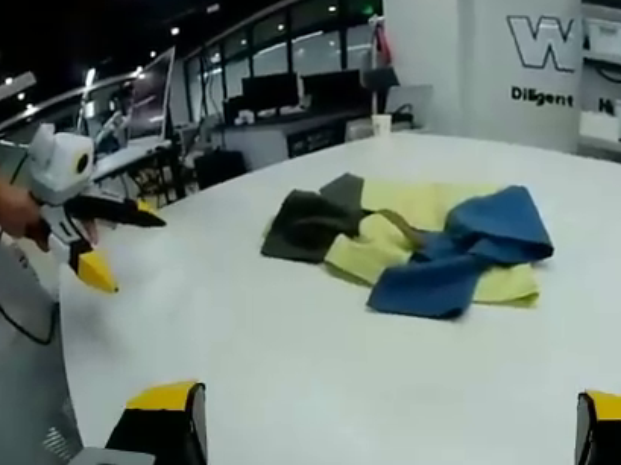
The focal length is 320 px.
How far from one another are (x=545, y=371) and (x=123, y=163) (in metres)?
0.849

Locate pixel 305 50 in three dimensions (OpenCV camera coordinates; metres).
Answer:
(-0.187, -2.493, 3.962)

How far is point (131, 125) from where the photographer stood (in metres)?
0.905

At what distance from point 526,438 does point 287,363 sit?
0.172m

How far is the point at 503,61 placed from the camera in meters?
1.975

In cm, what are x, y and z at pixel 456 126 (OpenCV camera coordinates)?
(112.1, -86.1, 227.1)

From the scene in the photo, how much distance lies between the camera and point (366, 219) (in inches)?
14.38

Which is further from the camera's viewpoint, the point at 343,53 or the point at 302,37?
the point at 302,37

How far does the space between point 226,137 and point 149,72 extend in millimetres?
2047

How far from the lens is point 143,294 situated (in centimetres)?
35.2

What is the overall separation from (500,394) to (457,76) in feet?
8.369

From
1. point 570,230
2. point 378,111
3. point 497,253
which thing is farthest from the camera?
point 378,111

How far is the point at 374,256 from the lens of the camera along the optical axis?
0.309 metres

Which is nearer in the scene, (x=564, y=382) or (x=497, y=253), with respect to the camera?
(x=564, y=382)

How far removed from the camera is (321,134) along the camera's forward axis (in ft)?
8.084

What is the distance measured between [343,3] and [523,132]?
106.64 inches

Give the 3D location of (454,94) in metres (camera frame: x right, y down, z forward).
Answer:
(1.075, -1.104, 2.176)

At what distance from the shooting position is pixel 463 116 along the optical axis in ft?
7.464

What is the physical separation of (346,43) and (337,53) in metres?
0.193

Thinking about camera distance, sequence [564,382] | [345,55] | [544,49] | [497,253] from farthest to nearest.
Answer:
[345,55] > [544,49] > [497,253] > [564,382]

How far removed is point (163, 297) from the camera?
0.340 m

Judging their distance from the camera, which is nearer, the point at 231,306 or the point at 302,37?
the point at 231,306

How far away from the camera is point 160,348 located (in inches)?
10.24
